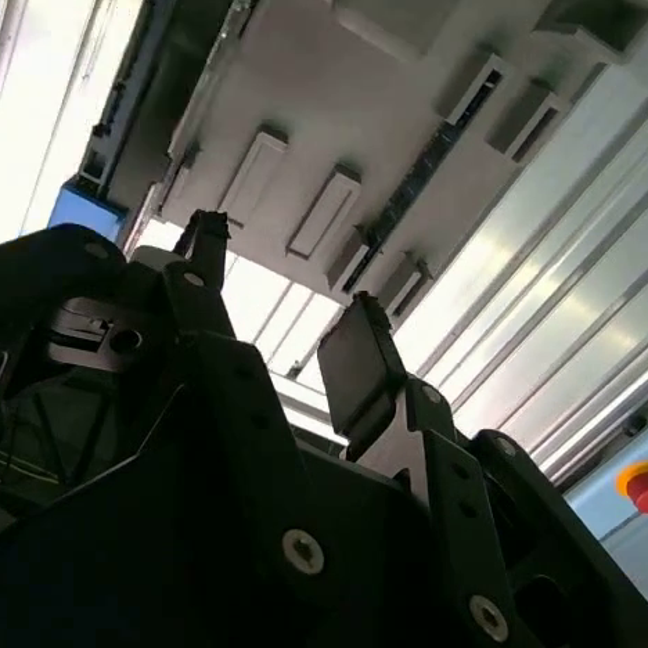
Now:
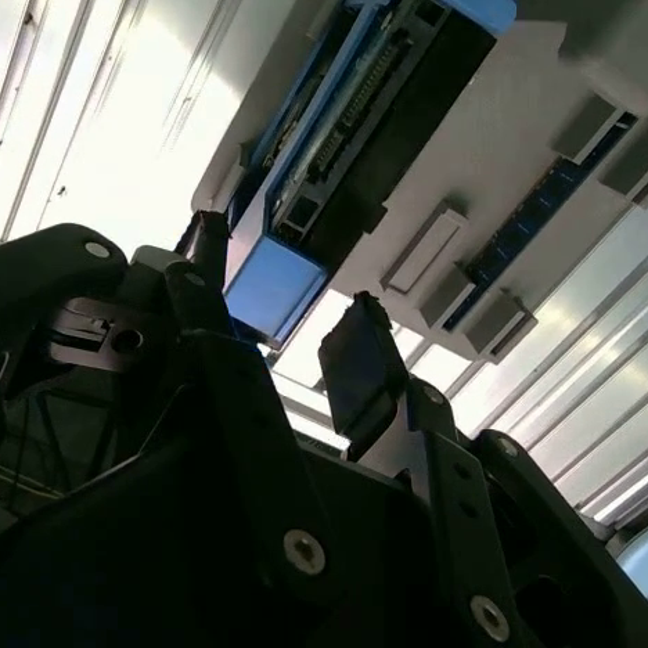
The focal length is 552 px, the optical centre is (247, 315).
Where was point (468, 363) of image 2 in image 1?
hidden
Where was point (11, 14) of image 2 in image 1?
out of view
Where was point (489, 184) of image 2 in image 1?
[378, 148]
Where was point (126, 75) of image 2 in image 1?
[23, 54]
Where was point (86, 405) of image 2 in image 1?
[80, 390]
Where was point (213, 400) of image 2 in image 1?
on the gripper
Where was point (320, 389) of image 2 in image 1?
hidden
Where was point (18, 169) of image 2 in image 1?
out of view
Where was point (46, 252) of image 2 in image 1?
on the gripper
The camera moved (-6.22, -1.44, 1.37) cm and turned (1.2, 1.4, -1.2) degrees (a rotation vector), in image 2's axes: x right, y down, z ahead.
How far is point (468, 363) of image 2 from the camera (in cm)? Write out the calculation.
In image 1: hidden, so can't triangulate
Depth ~ 36.1 cm
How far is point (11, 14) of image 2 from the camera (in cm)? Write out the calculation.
In image 1: out of view, so can't triangulate
Depth ~ 26.2 cm
